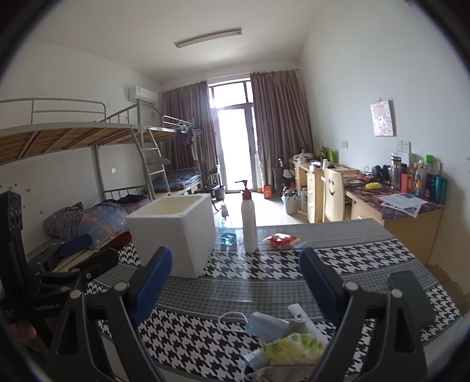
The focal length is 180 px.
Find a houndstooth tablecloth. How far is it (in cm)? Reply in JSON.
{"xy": [264, 264], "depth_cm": 40.7}
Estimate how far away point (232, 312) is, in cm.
27.3
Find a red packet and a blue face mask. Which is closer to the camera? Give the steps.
Red packet: pixel (281, 240), depth ~ 46.2 cm
Blue face mask: pixel (265, 325), depth ~ 21.2 cm
Compare the depths: 21.2 < 46.2
Closer to the camera: blue face mask
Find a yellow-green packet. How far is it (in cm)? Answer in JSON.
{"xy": [293, 346], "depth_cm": 14.5}
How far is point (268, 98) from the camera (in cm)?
328.4
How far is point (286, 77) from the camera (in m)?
3.080
